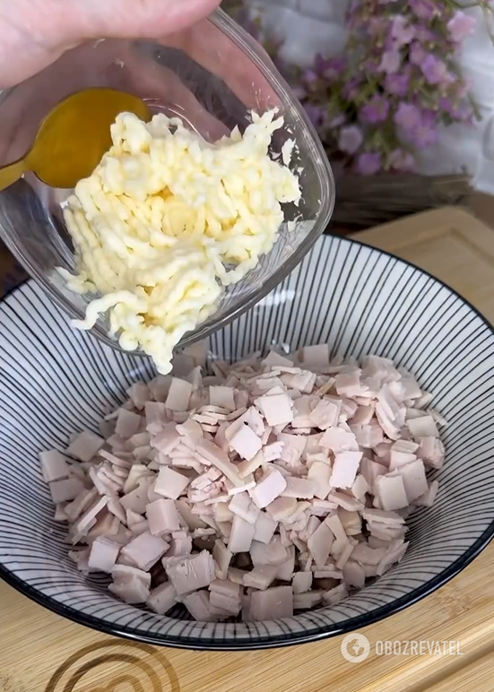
Please tell me the depth of the shredded cheese pile as seen from the camera.
Options: 68cm | 35cm
Answer: 35cm
Range to the ham cube at (x=191, y=573)?
Options: 79cm | 36cm | 8cm | 17cm
Answer: 36cm
Which of the point at (x=150, y=535) or the point at (x=429, y=348) is the shorter distance from the camera?
Options: the point at (x=150, y=535) | the point at (x=429, y=348)
Answer: the point at (x=150, y=535)
I'm trying to tell which is farther from the camera, the point at (x=117, y=181) or the point at (x=388, y=398).
Options: the point at (x=388, y=398) | the point at (x=117, y=181)
Answer: the point at (x=388, y=398)
What's the 3D distance the chopped ham at (x=251, y=484) to the shredded cheese pile at (x=174, y=225)?
Options: 9cm | 5cm
Answer: 9cm
